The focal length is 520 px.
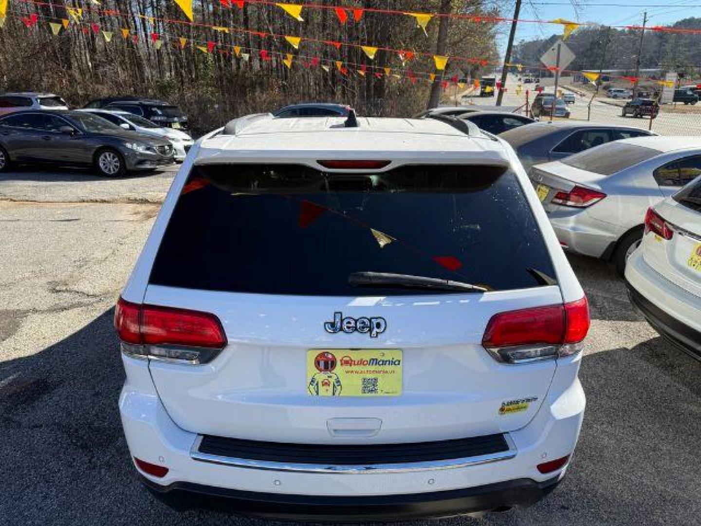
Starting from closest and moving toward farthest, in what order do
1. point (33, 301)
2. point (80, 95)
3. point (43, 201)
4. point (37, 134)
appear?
1. point (33, 301)
2. point (43, 201)
3. point (37, 134)
4. point (80, 95)

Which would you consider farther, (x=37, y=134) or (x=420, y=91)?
(x=420, y=91)

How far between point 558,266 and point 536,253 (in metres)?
0.10

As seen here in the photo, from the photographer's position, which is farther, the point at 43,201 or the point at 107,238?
the point at 43,201

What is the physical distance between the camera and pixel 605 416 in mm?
3377

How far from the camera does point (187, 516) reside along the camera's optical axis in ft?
8.16

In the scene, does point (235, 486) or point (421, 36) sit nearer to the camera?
point (235, 486)

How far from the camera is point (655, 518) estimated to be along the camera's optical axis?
2.53m

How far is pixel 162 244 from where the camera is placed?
1.98m

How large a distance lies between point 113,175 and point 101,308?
828 cm

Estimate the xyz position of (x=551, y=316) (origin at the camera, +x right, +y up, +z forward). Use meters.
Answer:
(0.75, -0.20, 1.93)

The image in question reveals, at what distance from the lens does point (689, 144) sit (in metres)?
5.91

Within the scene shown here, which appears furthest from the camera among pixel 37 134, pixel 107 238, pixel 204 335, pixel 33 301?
pixel 37 134

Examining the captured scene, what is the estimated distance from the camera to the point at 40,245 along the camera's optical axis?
6.81 m

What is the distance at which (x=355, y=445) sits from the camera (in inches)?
75.1

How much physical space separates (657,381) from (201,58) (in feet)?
87.7

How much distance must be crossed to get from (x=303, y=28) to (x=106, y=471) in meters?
26.1

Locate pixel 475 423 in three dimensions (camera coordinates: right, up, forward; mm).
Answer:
(462, -595, 1918)

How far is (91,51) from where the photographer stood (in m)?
25.2

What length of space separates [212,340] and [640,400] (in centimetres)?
312

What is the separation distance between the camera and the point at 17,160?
41.4 ft

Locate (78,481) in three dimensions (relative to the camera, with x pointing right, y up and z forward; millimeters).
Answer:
(-1413, -1138, 2697)

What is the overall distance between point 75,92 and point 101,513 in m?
26.5
